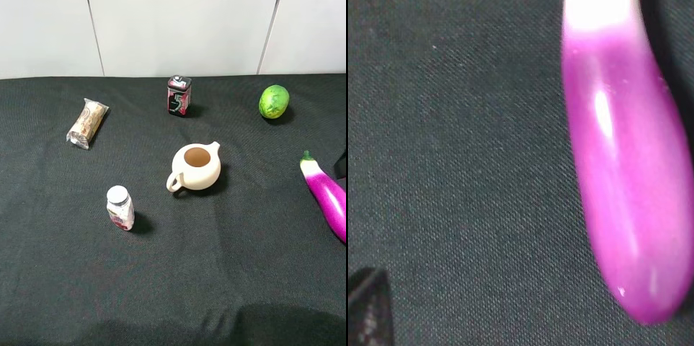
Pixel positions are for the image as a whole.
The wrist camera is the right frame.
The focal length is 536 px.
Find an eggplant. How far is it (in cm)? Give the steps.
Pixel: (630, 199)
Edges: (571, 145), (681, 125)
Apparent span = √((681 - 571)² + (145 - 125)²) = 112 px
Real span ≈ 4.7 cm
Distance from the camera = focal length · real span / apparent span = 536 · 4.7 / 112 = 22.5 cm
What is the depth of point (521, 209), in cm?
27.0
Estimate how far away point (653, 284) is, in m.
0.228
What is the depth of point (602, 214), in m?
0.226
